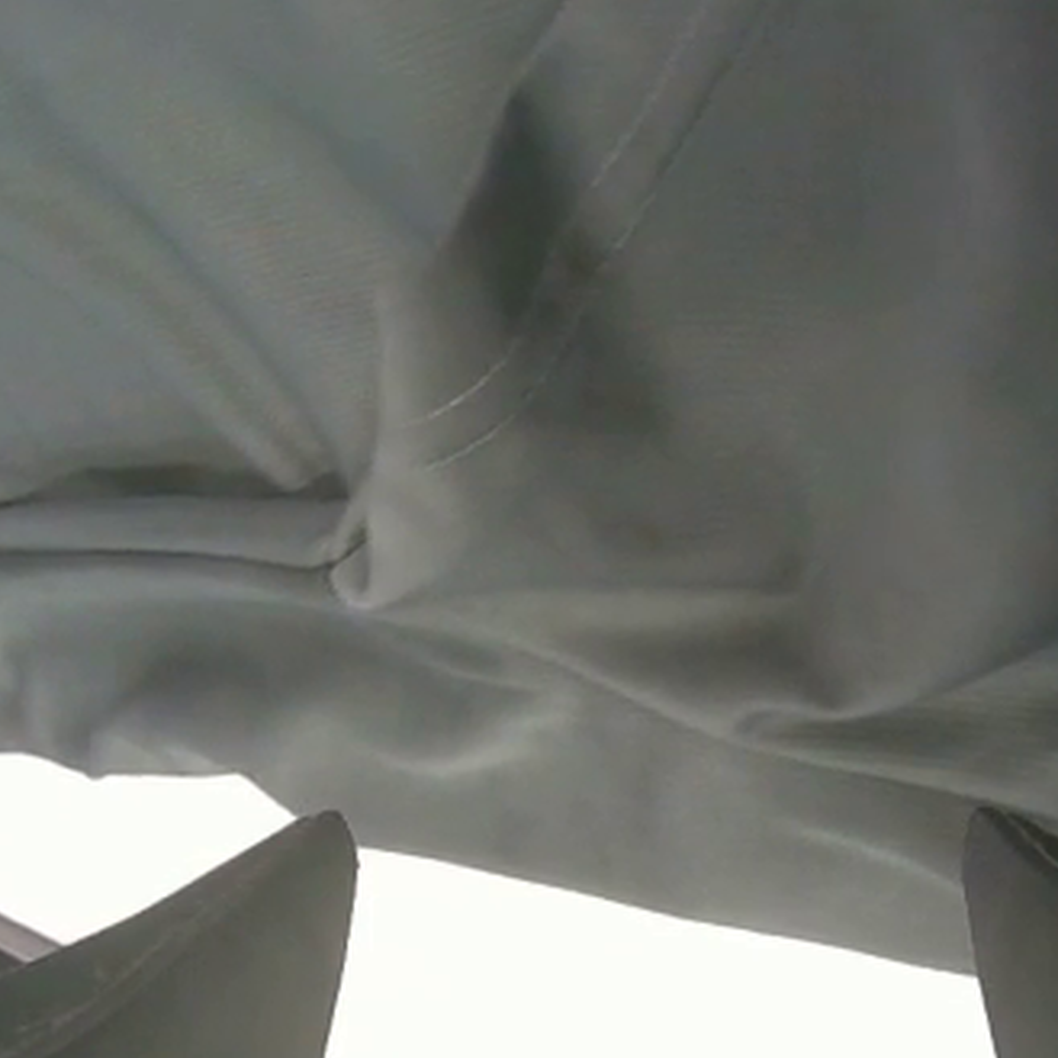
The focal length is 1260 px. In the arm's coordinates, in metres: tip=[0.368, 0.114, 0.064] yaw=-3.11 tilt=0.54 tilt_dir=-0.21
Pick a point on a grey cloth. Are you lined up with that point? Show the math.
Grey cloth: at (660, 416)
Spot straight below the gripper: (816, 636)
Gap right in the image ~ -0.026 m
Gap up in the image ~ 0.027 m
Image right, in the arm's axes = (cos(yaw), sin(yaw)) = (cos(-3.11), sin(-3.11)) = (-1.000, -0.032)
Image up, in the arm's axes = (-sin(yaw), cos(yaw)) = (0.032, -1.000)
Move = gap right * image right + gap up * image up = -0.026 * (-1.000, -0.032) + 0.027 * (0.032, -1.000) = (0.027, -0.026) m
New position = tip + move = (0.368, 0.114) + (0.027, -0.026) = (0.395, 0.088) m
Distance to move = sqrt(0.027**2 + (-0.026)**2) = 0.037 m
Lined up (within 0.02 m)? 0.037 >= 0.02, so no
